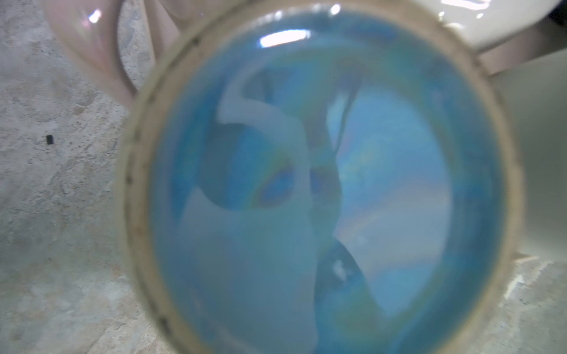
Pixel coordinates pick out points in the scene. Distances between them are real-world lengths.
Calculate the distance from pixel (87, 330) to pixel (127, 14).
~22.1 centimetres

From the camera, how far is pixel (52, 111)?
~14.4 centimetres

I'm checking: pixel (97, 128) further than 30 centimetres from the camera? Yes or no?
No

Work out how far pixel (103, 168) is from the camera's viewpoint.
~14.7 centimetres

What's the distance from my viewpoint to pixel (127, 14)?
~14.4 centimetres

